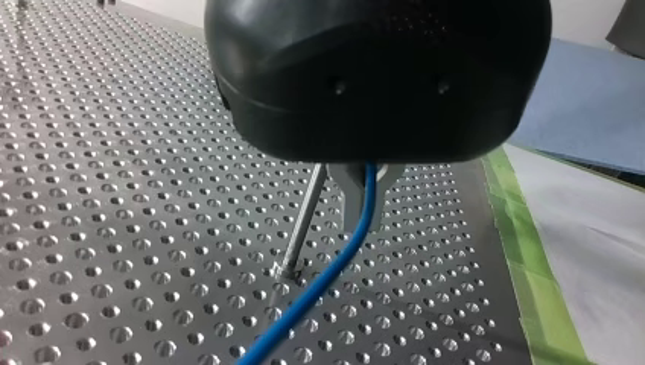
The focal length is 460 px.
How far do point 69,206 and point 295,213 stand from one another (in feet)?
0.46

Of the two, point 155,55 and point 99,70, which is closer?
point 99,70

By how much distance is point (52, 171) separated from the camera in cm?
28.6

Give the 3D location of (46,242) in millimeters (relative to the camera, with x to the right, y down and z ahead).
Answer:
(-144, 23, 237)

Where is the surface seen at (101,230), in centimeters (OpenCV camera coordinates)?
(-12.5, 1.8, 25.5)

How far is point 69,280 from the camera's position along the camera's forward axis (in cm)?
22.1

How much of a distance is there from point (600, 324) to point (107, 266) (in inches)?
12.78

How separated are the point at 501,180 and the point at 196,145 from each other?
0.33 m

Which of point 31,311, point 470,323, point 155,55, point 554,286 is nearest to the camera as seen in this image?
point 31,311

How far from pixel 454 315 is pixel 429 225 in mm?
102

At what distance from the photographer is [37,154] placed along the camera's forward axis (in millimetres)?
296

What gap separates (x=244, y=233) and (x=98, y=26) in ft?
1.30

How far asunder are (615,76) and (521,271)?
2.608ft

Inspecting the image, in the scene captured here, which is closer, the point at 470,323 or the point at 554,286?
the point at 470,323

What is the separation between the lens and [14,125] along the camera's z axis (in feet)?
1.03

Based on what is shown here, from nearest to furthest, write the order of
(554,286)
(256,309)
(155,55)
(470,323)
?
(256,309) → (470,323) → (554,286) → (155,55)

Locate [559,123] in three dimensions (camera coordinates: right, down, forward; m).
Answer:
(0.381, -0.120, 0.765)

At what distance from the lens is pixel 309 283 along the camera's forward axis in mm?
268

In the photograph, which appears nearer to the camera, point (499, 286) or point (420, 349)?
point (420, 349)

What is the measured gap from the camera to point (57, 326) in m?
0.20

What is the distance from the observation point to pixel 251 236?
0.950 ft

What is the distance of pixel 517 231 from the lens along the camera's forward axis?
413 mm

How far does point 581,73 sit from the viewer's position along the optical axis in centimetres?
93.4
